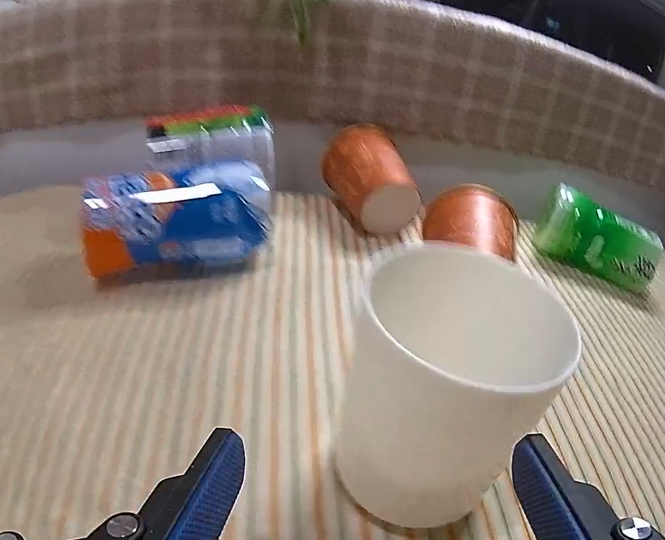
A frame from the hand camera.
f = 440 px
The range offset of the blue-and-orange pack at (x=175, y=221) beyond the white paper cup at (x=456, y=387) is 15.1 centimeters.
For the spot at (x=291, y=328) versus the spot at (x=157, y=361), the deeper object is the spot at (x=291, y=328).
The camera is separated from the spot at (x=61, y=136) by 38.0 centimeters.
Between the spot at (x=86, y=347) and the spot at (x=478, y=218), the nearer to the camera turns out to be the spot at (x=86, y=347).
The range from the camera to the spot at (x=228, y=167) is 28.0 centimeters.
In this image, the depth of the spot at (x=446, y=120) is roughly 41.8 centimeters.
